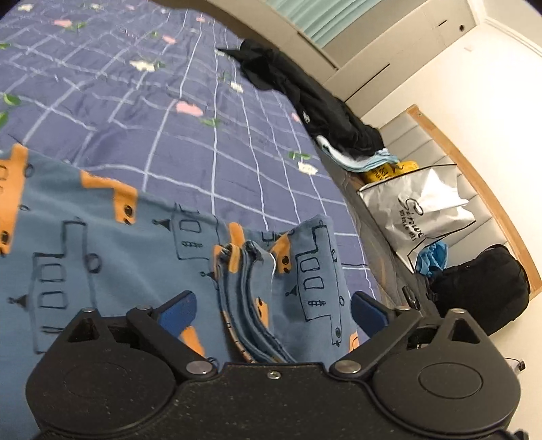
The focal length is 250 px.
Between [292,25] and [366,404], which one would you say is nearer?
[366,404]

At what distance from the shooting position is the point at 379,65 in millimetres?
1624

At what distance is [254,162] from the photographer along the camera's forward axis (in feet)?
1.086

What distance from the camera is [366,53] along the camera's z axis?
153.2cm

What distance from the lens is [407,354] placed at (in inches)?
2.38

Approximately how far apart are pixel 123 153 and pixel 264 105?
0.445 metres

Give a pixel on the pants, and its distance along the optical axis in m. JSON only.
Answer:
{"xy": [102, 244], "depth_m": 0.130}

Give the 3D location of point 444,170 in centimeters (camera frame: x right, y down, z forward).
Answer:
(55.9, -21.0, 67.7)

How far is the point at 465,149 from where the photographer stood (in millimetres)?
1311

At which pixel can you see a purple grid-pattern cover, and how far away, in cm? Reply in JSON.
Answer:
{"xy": [203, 135], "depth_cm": 27.6}

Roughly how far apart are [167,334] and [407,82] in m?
2.513

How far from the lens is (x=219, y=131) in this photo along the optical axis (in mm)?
308

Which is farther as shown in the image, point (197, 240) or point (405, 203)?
point (405, 203)

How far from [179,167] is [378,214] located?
0.695 metres

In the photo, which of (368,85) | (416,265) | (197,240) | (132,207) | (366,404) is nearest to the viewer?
(366,404)

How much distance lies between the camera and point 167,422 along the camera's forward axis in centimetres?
3.9

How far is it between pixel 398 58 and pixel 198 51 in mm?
1959

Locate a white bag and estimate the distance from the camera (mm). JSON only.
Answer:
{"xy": [427, 213], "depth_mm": 670}

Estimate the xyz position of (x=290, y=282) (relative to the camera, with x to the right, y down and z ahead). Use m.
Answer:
(0.013, 0.040, 0.207)

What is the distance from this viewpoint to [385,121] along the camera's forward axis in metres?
1.878

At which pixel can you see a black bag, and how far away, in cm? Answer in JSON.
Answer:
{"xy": [481, 288], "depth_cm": 67.8}
